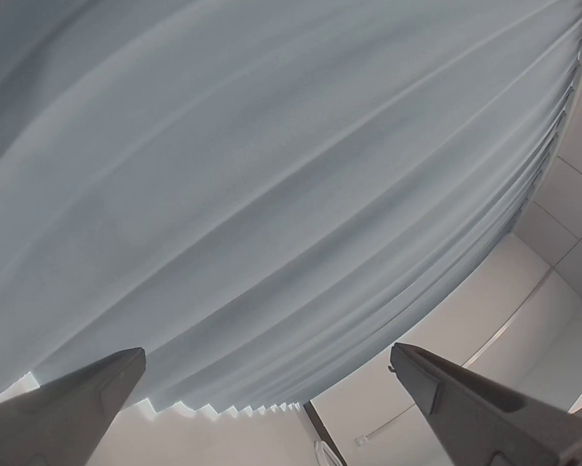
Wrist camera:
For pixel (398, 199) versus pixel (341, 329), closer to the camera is pixel (398, 199).
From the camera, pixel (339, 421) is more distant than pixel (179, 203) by 1.793 metres.
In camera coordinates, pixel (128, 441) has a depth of 0.607 metres.
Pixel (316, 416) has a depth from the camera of 2.166 metres.
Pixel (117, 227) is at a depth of 0.284 metres.
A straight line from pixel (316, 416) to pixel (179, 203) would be 2.596 metres long.
